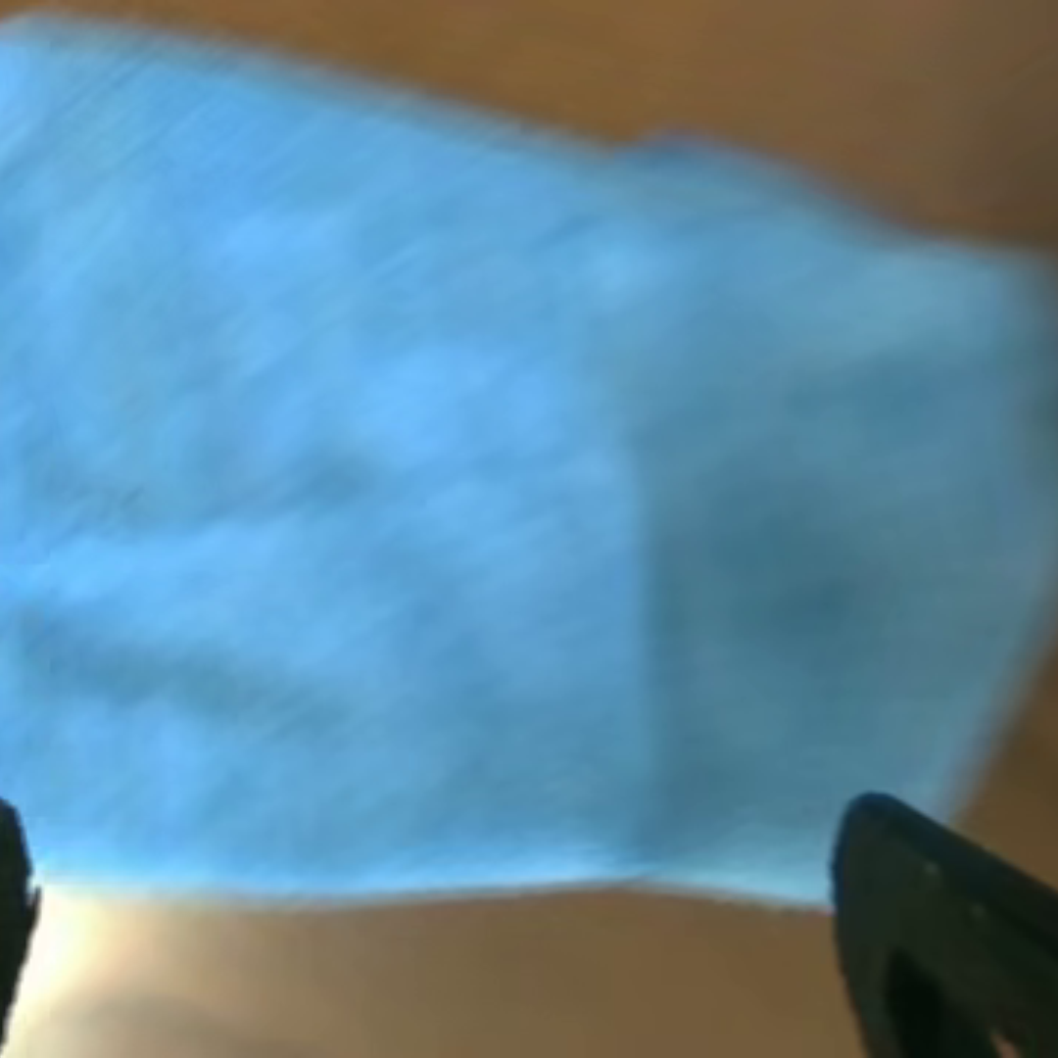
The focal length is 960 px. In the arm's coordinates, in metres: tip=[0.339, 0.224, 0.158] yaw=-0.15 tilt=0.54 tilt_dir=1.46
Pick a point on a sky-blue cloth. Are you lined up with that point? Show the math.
Sky-blue cloth: at (527, 468)
Going straight down, the gripper lands at: (433, 721)
Error right in the picture ≈ 0.026 m
Error up in the picture ≈ 0.070 m
Picture right, in the arm's axes = (cos(yaw), sin(yaw)) = (cos(-0.15), sin(-0.15)) = (0.989, -0.149)
Picture up, in the arm's axes = (-sin(yaw), cos(yaw)) = (0.149, 0.989)
Move = error right · picture right + error up · picture up = 0.026 · (0.989, -0.149) + 0.070 · (0.149, 0.989) = (0.036, 0.065) m
Goal = tip + move = (0.339, 0.224) + (0.036, 0.065) = (0.375, 0.289) m
Distance to move = √(0.036² + 0.065²) = 0.074 m
Lined up (within 0.02 m)? 0.074 ≥ 0.02, so no
